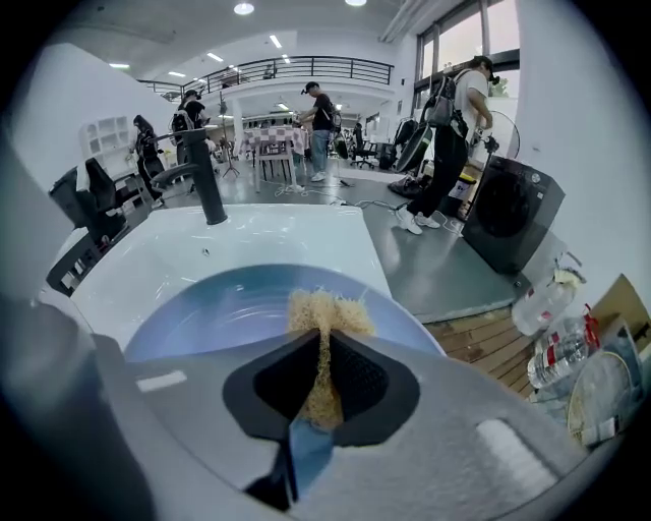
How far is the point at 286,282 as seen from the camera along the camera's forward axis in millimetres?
132

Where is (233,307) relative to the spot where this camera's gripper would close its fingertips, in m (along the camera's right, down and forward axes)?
(-0.076, -0.006, 0.017)

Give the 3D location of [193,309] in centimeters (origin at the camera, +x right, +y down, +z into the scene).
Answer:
(-11.6, 4.7, 10.7)

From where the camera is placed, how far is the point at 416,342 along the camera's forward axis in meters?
0.097

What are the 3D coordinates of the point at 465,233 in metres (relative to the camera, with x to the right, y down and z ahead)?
(1.239, -0.202, 1.082)

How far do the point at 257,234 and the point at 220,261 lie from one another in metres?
0.071

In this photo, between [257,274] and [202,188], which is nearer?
[257,274]

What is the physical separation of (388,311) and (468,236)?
1.516 metres

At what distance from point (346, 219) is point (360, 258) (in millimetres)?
89

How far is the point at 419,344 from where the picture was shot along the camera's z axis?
95 millimetres

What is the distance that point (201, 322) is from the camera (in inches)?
4.29

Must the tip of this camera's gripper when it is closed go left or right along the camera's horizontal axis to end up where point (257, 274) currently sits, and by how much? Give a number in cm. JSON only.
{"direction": "left", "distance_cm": 5.2}

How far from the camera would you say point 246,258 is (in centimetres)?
20.1

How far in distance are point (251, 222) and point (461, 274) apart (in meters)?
1.155

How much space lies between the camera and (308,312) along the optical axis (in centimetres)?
11.8

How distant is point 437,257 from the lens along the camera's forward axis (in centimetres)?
90.7

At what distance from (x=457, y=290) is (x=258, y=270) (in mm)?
1021

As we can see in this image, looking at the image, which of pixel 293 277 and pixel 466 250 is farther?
pixel 466 250

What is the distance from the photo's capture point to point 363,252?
0.209 m

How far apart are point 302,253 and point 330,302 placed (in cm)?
10.1

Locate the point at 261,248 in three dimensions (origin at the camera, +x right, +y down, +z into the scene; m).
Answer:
(-0.092, -0.011, 0.212)

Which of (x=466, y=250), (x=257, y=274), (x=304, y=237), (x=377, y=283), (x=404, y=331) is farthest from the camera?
(x=466, y=250)

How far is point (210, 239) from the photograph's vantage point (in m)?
0.228

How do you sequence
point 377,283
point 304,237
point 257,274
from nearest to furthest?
point 257,274, point 377,283, point 304,237

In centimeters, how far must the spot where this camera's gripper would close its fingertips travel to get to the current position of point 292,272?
5.1

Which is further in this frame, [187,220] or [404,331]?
[187,220]
